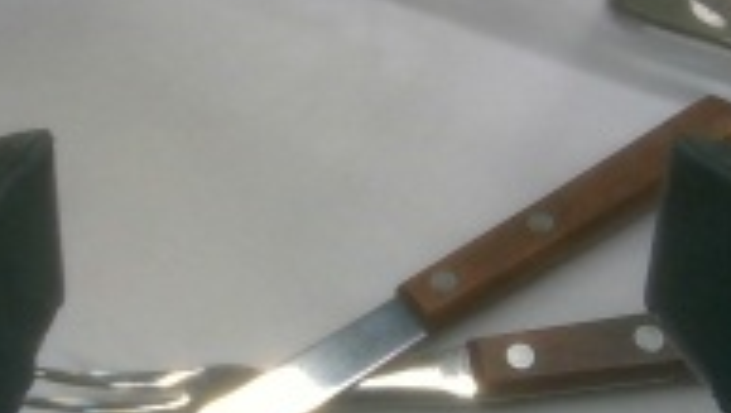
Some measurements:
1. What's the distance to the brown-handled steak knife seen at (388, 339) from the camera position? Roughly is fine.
approximately 19 centimeters
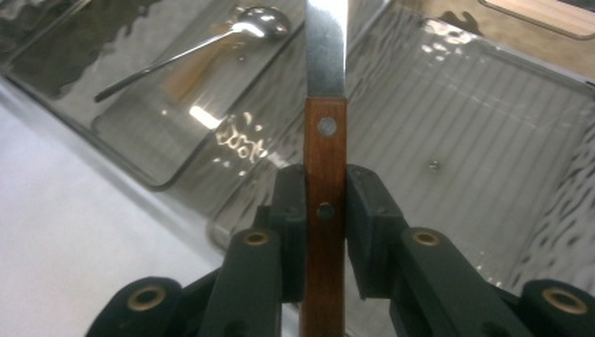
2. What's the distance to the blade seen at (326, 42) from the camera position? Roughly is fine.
approximately 8 centimeters
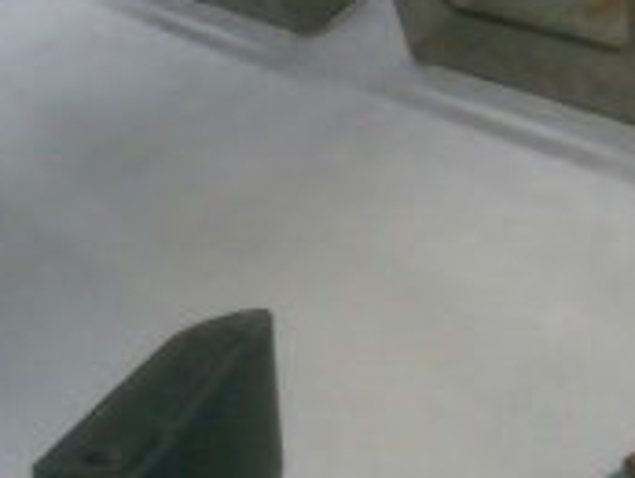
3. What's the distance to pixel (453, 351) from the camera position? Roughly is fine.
approximately 23 centimeters
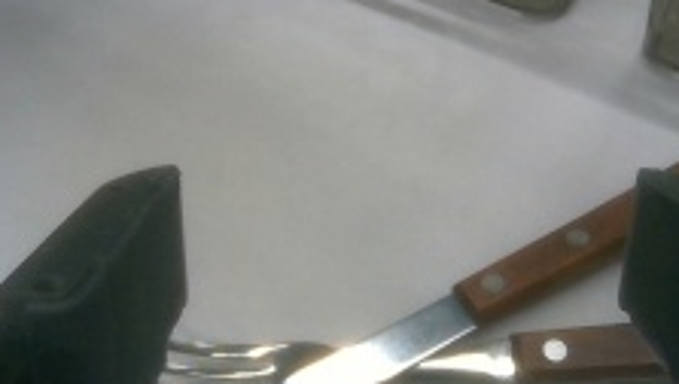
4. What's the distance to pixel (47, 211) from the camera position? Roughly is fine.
approximately 24 centimeters
